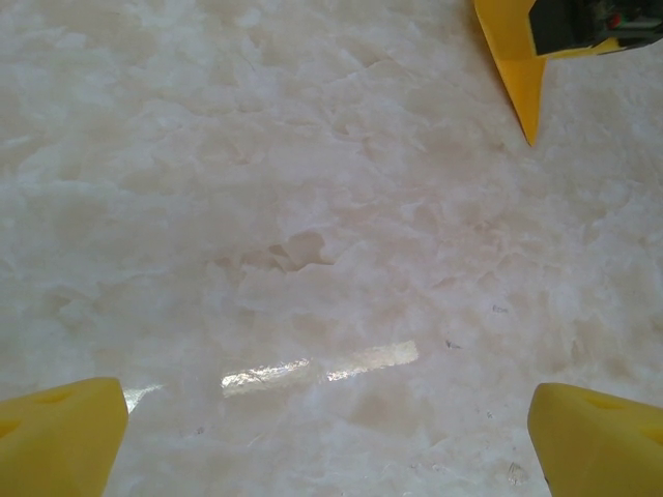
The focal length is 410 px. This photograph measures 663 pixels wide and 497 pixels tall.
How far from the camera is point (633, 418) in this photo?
7.1cm

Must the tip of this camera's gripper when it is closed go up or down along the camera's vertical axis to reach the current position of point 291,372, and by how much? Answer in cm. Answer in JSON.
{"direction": "down", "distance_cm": 4.2}

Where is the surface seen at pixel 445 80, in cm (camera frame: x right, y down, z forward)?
(11.2, -15.9, 37.5)

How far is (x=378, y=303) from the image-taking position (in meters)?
0.29

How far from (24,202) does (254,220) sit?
0.14 m

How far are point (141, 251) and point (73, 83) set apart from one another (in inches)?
5.05

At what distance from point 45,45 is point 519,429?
1.399 ft

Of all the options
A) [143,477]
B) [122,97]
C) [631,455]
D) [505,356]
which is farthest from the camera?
[505,356]

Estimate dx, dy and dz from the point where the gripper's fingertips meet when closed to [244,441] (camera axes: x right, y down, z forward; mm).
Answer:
(-48, 77, 145)

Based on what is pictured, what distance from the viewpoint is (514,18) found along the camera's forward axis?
1.082ft

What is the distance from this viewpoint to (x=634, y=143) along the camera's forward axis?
0.43 meters

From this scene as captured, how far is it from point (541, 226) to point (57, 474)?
374mm

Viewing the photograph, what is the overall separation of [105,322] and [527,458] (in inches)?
11.61

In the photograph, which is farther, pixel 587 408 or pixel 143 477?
pixel 143 477

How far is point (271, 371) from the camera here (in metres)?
0.26

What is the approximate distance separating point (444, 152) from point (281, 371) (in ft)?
0.74

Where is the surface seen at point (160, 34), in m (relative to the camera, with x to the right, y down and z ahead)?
(-0.124, -0.163, 0.303)

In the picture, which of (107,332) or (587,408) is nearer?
(587,408)

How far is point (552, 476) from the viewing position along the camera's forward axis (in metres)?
0.09

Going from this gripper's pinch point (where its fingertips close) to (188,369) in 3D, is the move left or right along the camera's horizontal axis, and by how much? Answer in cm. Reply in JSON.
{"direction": "left", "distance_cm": 8.2}

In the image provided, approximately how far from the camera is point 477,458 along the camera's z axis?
0.900 feet

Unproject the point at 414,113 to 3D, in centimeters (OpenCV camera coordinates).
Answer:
(7.8, -12.0, 35.1)

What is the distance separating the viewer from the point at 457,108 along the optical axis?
1.210 feet

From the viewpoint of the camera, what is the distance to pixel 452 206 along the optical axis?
13.10 inches

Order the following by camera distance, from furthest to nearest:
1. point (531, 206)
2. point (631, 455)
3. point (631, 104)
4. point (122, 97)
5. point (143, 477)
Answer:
1. point (631, 104)
2. point (531, 206)
3. point (122, 97)
4. point (143, 477)
5. point (631, 455)

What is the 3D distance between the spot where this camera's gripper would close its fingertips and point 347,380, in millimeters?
180

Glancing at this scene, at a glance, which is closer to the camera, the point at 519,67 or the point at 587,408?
the point at 587,408
